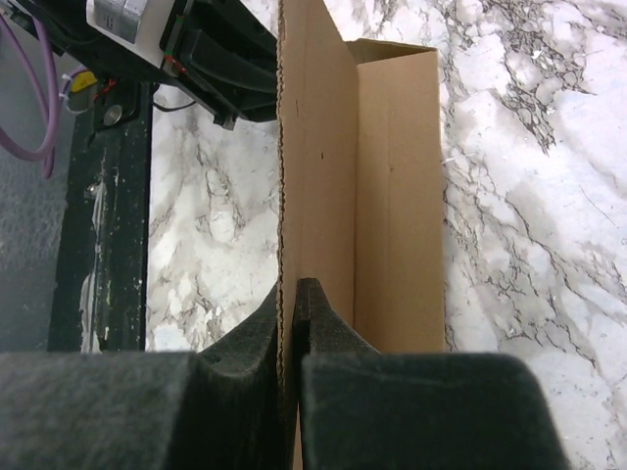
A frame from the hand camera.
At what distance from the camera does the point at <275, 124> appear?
39.3 centimeters
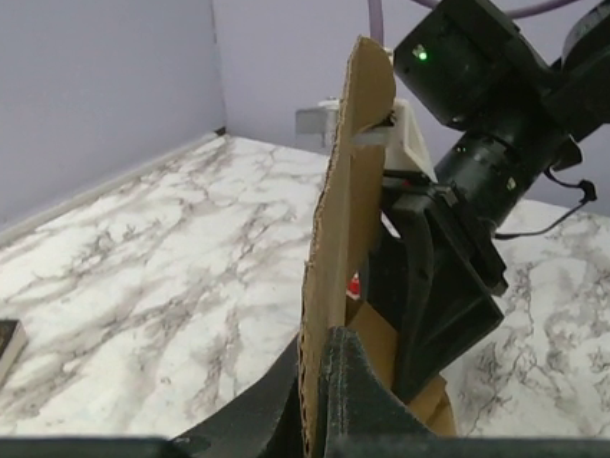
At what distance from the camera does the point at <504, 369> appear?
42.4 centimeters
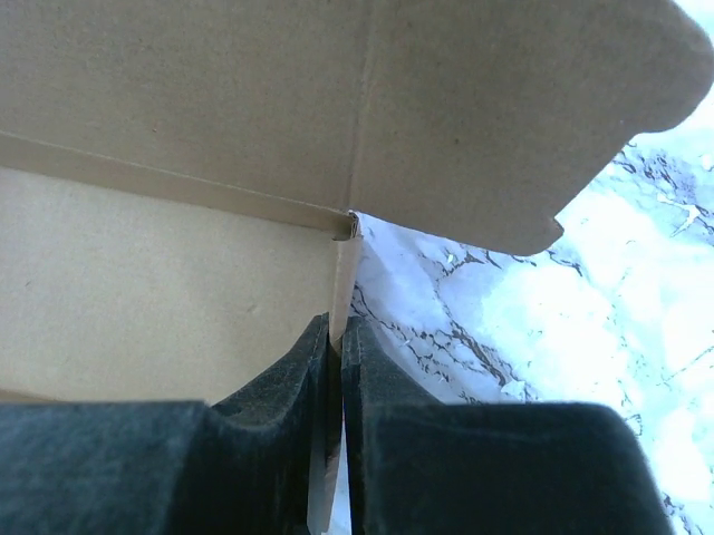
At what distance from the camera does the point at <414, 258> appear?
17.5 centimeters
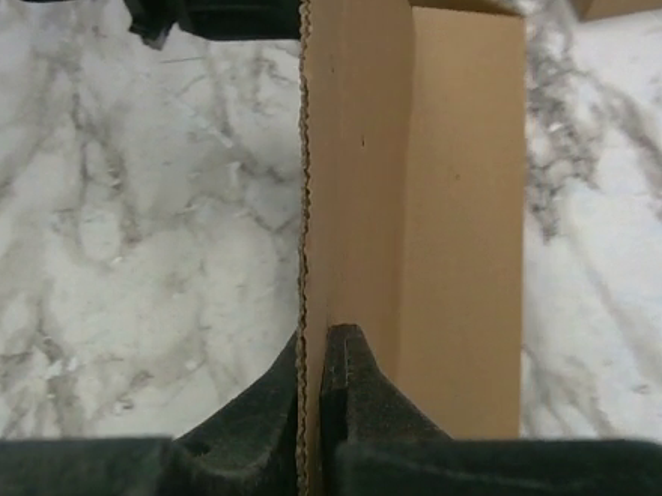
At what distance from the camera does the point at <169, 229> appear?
37.8 centimeters
